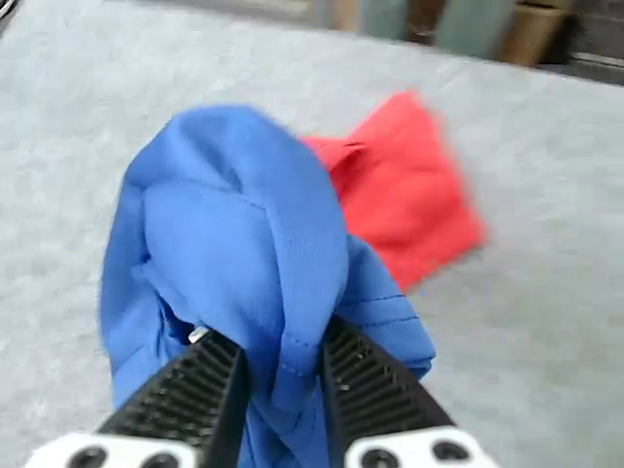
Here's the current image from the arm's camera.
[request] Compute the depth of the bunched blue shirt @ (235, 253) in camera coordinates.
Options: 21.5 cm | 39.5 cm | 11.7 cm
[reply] 11.7 cm
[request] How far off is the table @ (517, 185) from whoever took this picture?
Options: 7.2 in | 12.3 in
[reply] 12.3 in
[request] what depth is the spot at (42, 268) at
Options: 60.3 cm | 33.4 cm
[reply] 33.4 cm
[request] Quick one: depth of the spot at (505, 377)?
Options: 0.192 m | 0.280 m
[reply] 0.280 m
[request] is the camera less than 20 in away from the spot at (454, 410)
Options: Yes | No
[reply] Yes
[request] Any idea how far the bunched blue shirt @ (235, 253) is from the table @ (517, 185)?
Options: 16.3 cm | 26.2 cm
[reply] 26.2 cm
